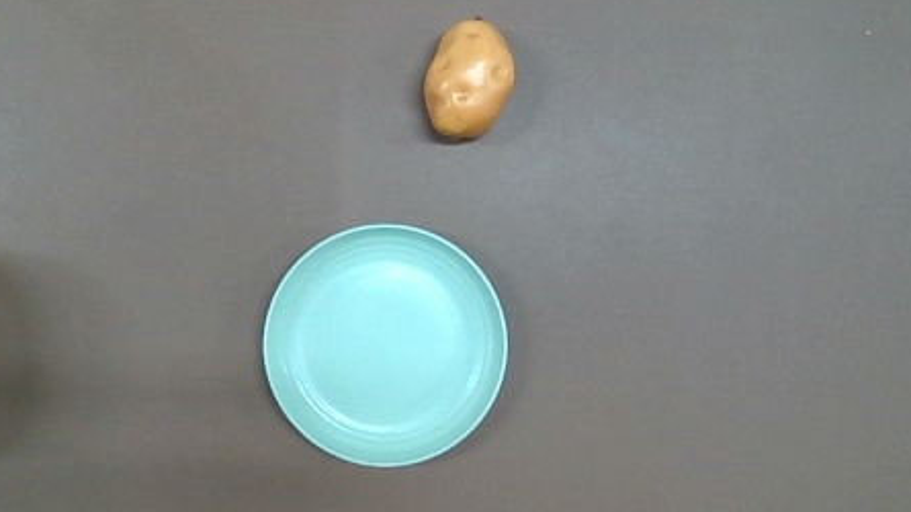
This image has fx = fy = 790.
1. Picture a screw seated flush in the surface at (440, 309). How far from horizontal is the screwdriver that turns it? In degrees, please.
86
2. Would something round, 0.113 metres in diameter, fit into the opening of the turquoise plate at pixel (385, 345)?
yes
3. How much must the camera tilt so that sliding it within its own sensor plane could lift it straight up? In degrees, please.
87
